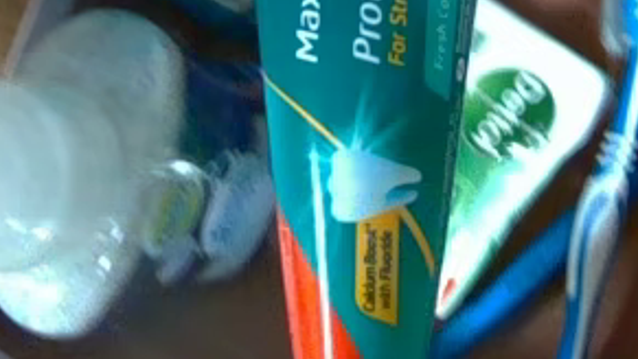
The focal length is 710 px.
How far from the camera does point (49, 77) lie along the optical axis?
162mm

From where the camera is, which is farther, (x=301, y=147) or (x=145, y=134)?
(x=145, y=134)

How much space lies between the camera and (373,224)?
2.70 inches

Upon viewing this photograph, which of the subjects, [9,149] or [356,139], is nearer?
[356,139]

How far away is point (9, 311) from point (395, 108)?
5.67 inches

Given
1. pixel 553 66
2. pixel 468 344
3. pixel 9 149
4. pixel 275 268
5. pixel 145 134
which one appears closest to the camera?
pixel 9 149

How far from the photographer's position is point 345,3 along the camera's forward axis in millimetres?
66

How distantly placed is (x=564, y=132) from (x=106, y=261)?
131 millimetres

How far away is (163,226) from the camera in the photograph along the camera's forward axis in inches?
7.02

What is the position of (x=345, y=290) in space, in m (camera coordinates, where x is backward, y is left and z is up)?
(-0.070, -0.003, -0.011)

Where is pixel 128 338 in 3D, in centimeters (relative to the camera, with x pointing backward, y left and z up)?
(-24.9, 6.6, -5.5)

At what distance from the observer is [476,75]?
209 mm

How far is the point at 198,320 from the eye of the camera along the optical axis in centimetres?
27.1

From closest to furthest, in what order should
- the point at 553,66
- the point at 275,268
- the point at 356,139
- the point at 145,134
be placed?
the point at 356,139, the point at 145,134, the point at 553,66, the point at 275,268

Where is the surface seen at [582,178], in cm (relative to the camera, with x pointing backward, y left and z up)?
(-22.1, -8.2, 0.0)

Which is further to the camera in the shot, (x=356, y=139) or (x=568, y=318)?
(x=568, y=318)

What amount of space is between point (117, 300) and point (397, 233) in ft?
0.41

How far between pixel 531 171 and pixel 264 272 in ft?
0.34

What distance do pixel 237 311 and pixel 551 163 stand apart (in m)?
0.13

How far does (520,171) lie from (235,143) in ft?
0.27

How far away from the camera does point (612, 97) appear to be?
0.672 feet

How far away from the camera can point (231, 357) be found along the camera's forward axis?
0.869 ft

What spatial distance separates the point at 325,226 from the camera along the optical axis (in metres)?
0.07
